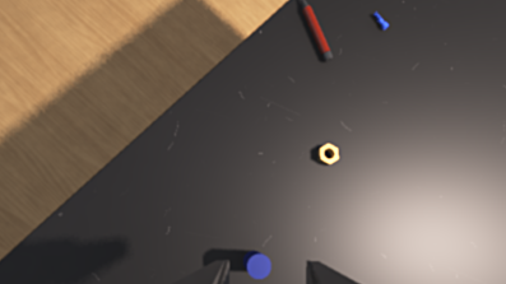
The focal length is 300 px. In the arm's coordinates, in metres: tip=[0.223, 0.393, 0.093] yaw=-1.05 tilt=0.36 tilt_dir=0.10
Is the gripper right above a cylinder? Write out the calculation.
Cylinder: at (256, 264)
Spot straight below the gripper: (245, 252)
Error right in the picture ≈ 0.007 m
Error up in the picture ≈ -0.006 m
Picture right, in the arm's axes = (cos(yaw), sin(yaw)) = (cos(-1.05), sin(-1.05)) = (0.498, -0.867)
Picture up, in the arm's axes = (-sin(yaw), cos(yaw)) = (0.867, 0.498)
Move = error right × picture right + error up × picture up = 0.007 × (0.498, -0.867) + (-0.006) × (0.867, 0.498) = (-0.002, -0.009) m
Goal = tip + move = (0.223, 0.393) + (-0.002, -0.009) = (0.221, 0.384) m
Distance to move = √((-0.002)² + (-0.009)²) = 0.009 m
Lined up (within 0.02 m)? 0.009 < 0.02, so yes
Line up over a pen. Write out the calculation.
Pen: at (316, 31)
Spot straight below the gripper: (245, 252)
Error right in the picture ≈ 0.076 m
Error up in the picture ≈ 0.248 m
Picture right, in the arm's axes = (cos(yaw), sin(yaw)) = (cos(-1.05), sin(-1.05)) = (0.498, -0.867)
Picture up, in the arm's axes = (-sin(yaw), cos(yaw)) = (0.867, 0.498)
Move = error right × picture right + error up × picture up = 0.076 × (0.498, -0.867) + 0.248 × (0.867, 0.498) = (0.253, 0.058) m
Goal = tip + move = (0.223, 0.393) + (0.253, 0.058) = (0.476, 0.451) m
Distance to move = √(0.253² + 0.058²) = 0.260 m
Lined up already (within 0.02 m)? 0.260 ≥ 0.02, so no
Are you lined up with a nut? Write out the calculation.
Nut: at (333, 154)
Spot straight below the gripper: (245, 252)
Error right in the picture ≈ 0.093 m
Error up in the picture ≈ 0.104 m
Picture right, in the arm's axes = (cos(yaw), sin(yaw)) = (cos(-1.05), sin(-1.05)) = (0.498, -0.867)
Picture up, in the arm's axes = (-sin(yaw), cos(yaw)) = (0.867, 0.498)
Move = error right × picture right + error up × picture up = 0.093 × (0.498, -0.867) + 0.104 × (0.867, 0.498) = (0.136, -0.029) m
Goal = tip + move = (0.223, 0.393) + (0.136, -0.029) = (0.359, 0.364) m
Distance to move = √(0.136² + (-0.029)²) = 0.139 m
Lined up (within 0.02 m)? 0.139 ≥ 0.02, so no
